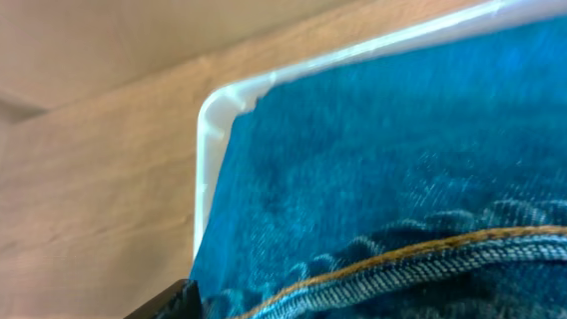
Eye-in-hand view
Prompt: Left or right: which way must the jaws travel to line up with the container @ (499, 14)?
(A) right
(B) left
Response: (A) right

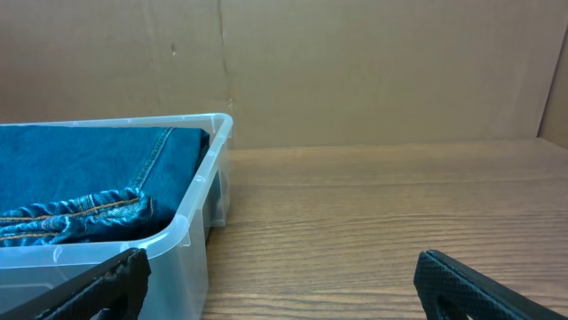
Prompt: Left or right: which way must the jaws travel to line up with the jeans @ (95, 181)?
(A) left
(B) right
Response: (A) left

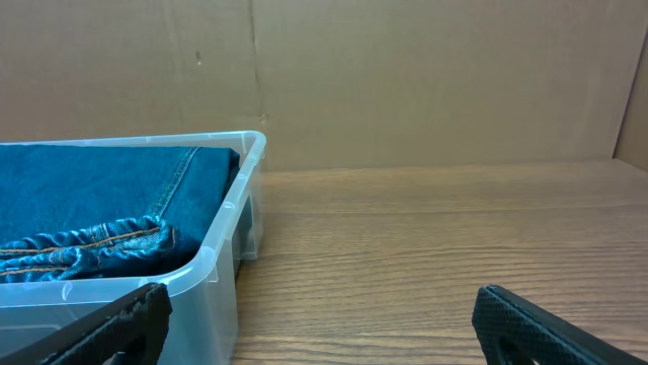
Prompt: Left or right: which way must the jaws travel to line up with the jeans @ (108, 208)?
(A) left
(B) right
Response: (A) left

